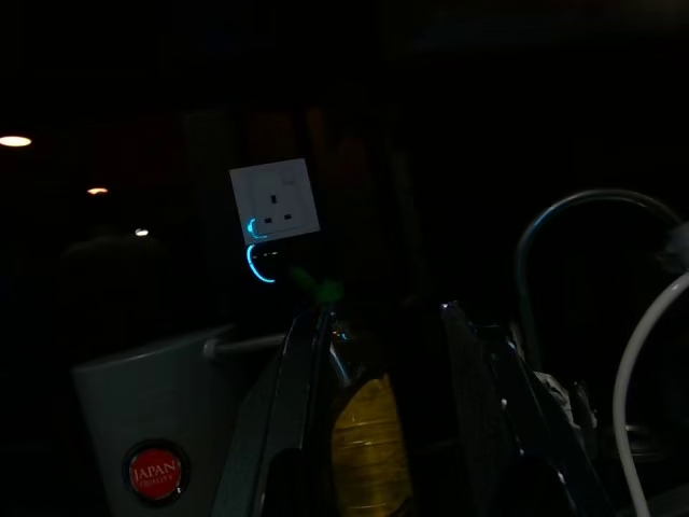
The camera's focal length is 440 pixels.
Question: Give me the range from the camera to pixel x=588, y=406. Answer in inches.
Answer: 16.2 inches.

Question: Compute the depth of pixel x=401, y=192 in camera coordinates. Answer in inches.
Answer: 20.2 inches.

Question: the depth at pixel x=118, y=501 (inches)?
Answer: 12.5 inches.

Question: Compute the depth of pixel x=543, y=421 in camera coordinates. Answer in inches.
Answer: 2.6 inches.

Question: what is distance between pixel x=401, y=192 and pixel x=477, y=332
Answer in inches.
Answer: 17.3 inches.

